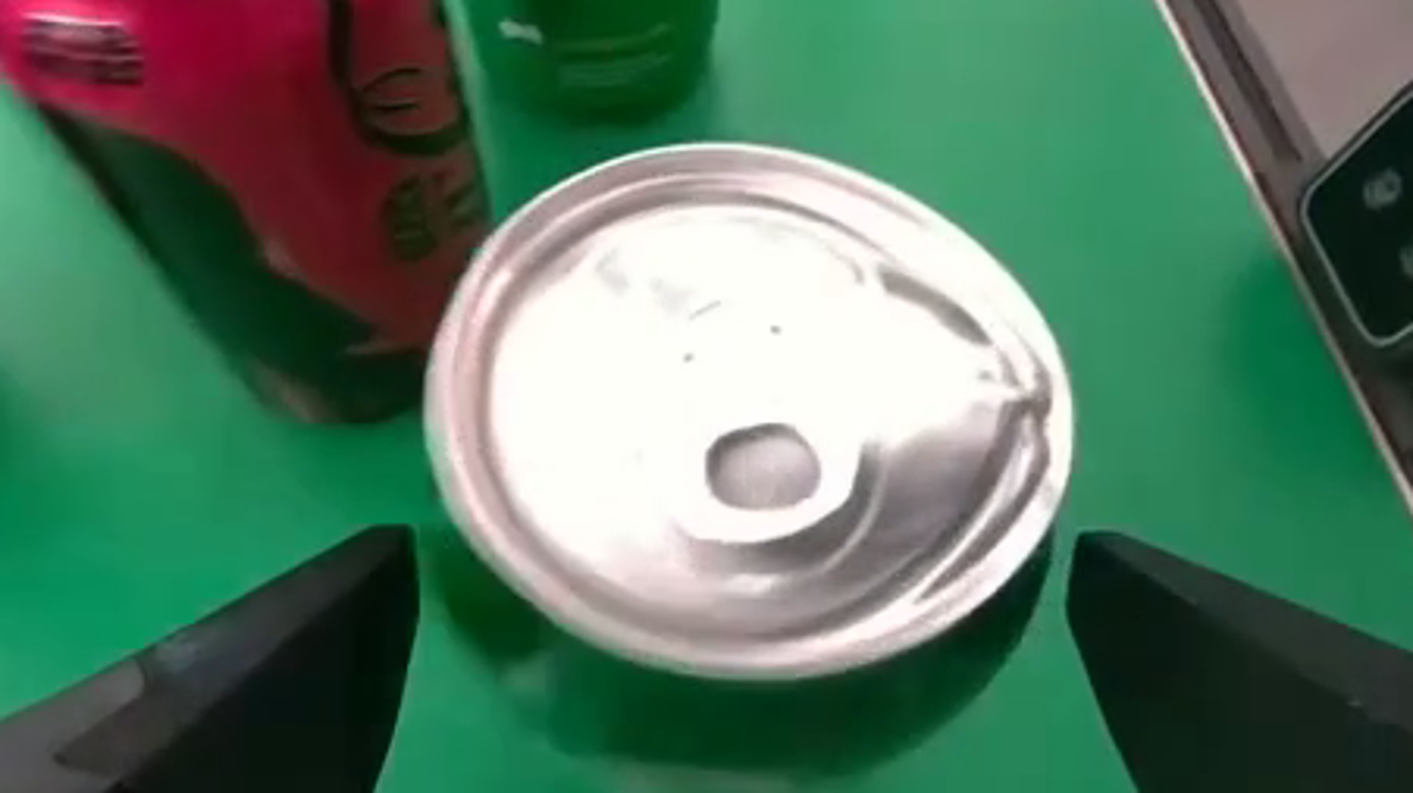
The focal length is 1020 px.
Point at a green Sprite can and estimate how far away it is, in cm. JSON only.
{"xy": [747, 399], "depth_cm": 8.9}
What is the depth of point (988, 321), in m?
0.092
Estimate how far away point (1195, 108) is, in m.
0.267
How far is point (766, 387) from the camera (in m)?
0.089
